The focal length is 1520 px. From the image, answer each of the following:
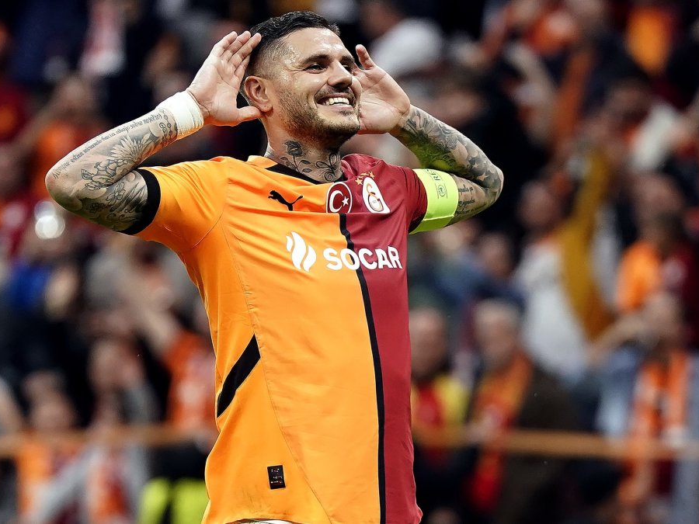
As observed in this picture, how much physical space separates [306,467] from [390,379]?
48cm

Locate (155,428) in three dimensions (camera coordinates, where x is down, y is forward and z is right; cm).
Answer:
(131, 1189, -152)

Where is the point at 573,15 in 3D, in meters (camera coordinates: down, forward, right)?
(-2.17, 13.37, 1.97)

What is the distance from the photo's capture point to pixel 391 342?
5.63m

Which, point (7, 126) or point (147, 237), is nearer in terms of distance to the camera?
point (147, 237)

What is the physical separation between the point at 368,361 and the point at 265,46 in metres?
1.38

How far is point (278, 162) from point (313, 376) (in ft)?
3.10

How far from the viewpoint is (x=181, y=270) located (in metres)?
12.9

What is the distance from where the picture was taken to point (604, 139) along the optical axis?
1208cm

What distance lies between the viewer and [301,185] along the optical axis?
5.77 meters

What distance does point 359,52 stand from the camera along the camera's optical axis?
6.16 metres

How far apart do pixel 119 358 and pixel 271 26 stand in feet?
21.5

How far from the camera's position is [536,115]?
13.2 meters

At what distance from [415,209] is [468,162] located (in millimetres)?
468

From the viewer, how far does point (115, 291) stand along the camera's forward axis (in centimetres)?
1306

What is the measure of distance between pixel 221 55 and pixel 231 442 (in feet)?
4.93

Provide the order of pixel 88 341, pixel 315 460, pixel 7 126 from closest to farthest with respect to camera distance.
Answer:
pixel 315 460
pixel 88 341
pixel 7 126

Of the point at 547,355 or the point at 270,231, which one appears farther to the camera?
the point at 547,355

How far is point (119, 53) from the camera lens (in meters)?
15.6

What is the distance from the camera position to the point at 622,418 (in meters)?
10.6

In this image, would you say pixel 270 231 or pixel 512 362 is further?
pixel 512 362

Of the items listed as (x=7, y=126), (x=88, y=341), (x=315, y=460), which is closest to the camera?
(x=315, y=460)

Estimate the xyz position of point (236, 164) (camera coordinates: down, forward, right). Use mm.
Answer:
(-369, 5745, -429)
